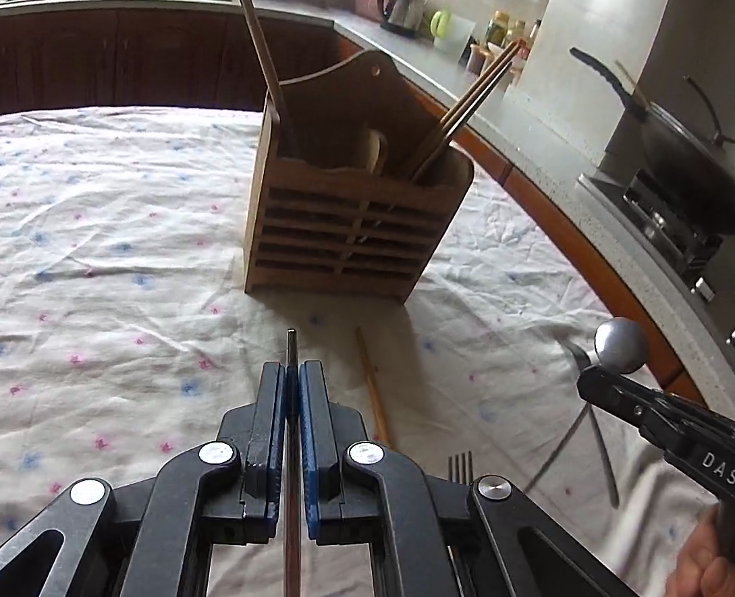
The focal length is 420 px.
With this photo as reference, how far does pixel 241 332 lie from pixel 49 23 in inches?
50.08

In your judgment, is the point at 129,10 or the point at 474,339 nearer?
the point at 474,339

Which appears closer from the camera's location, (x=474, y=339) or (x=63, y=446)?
(x=63, y=446)

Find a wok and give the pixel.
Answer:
(692, 169)

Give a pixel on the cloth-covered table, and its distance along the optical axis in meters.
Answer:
(51, 257), 0.255 meters

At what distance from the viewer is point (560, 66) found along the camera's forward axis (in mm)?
856

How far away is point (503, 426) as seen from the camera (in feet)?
1.003

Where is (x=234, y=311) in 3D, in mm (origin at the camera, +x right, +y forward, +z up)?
(-96, 293, -10)

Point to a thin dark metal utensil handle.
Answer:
(292, 554)

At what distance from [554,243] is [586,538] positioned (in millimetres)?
480

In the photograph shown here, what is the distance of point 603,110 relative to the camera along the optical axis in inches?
30.90

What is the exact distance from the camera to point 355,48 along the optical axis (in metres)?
1.090

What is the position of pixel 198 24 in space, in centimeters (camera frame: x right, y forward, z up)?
(-48.6, 100.6, 84.9)

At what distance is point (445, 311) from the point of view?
37.5 centimetres

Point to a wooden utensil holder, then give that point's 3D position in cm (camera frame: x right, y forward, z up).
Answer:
(348,223), at (-1.3, 28.9, 5.2)

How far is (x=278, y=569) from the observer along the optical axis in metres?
0.185

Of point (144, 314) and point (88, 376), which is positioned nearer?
point (88, 376)

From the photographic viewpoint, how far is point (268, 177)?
24.5 cm

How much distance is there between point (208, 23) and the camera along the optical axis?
1019 mm

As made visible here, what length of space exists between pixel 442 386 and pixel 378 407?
6.2 cm

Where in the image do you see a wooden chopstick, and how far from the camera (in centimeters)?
(373, 392), 28.6 centimeters

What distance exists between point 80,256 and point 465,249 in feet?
1.261
